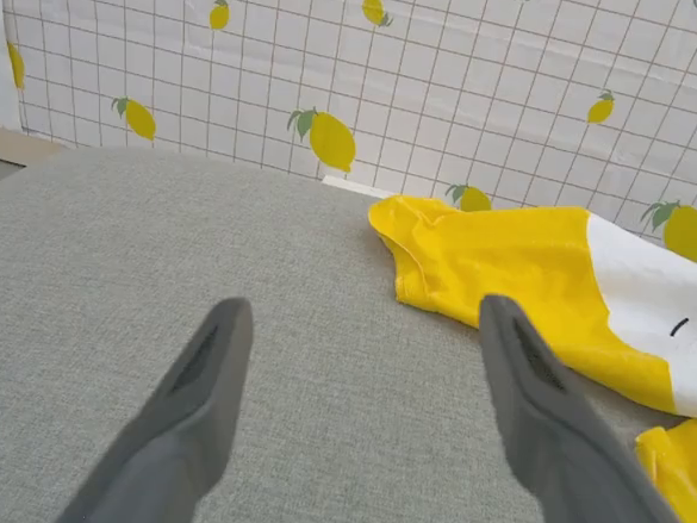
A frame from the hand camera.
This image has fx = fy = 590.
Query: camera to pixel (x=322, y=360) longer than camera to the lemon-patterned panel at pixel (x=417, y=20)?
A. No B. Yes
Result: A
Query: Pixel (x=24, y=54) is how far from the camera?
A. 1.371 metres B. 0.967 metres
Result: B
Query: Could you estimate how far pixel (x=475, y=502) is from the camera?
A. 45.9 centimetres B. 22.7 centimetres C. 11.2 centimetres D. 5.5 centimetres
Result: B
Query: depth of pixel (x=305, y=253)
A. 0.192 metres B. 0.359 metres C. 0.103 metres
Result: B
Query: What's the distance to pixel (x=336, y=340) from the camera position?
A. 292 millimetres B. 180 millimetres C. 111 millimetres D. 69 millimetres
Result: A
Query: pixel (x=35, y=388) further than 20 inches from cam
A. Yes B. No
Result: B
